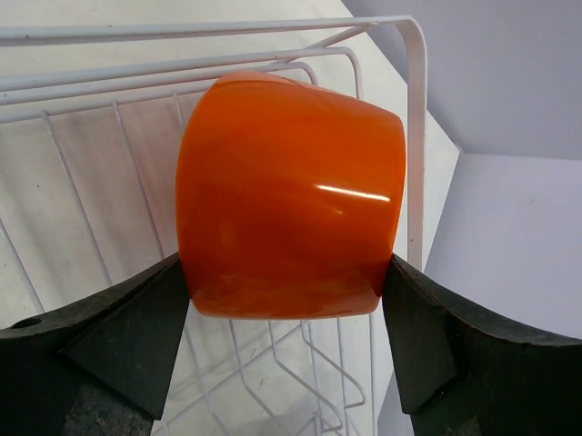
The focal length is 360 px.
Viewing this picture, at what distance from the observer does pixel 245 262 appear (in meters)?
0.125

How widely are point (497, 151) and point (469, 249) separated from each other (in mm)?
147

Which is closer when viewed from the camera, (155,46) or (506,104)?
(155,46)

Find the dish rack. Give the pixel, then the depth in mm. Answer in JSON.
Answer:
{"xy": [414, 136], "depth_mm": 193}

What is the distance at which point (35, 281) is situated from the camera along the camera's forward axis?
0.573ft

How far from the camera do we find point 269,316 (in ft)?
0.470

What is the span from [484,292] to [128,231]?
468 mm

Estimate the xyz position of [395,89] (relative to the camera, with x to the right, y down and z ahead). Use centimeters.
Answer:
(10.1, -13.2, 37.2)

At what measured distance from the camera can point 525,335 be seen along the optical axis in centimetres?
6.6

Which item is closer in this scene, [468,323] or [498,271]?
[468,323]

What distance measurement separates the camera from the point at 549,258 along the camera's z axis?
17.90 inches

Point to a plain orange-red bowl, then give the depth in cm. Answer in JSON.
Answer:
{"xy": [291, 195], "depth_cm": 11.9}

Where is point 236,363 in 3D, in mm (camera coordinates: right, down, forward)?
(-49, 118, 284)

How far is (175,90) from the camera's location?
0.205 metres

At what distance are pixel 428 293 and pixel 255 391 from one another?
25.6 cm

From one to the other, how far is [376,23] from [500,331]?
0.411ft

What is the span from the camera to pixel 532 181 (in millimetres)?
489

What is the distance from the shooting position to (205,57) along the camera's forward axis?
198mm

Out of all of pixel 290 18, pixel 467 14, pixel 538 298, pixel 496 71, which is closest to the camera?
pixel 290 18
